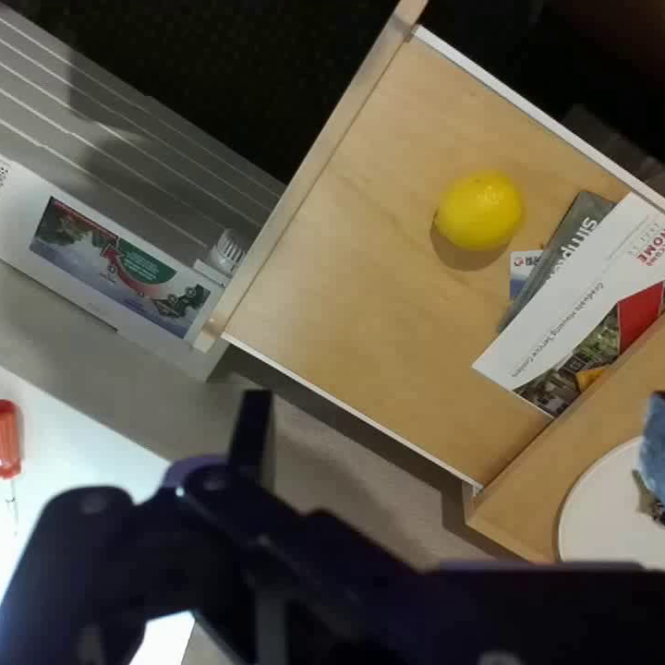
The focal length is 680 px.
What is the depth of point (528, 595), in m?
0.09
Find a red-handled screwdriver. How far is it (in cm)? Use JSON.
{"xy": [2, 440], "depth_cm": 65.7}
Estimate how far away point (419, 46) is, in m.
0.57
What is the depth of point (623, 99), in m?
1.21
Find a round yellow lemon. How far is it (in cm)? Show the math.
Pixel: (481, 211)
Edge pixels: (454, 247), (506, 176)
Apparent size = √((506 − 454)² + (247 − 176)²) = 88 px
Real size ≈ 7.3 cm
Depth = focal length × real size ÷ apparent size = 680 × 7.3 ÷ 88 = 56.4 cm
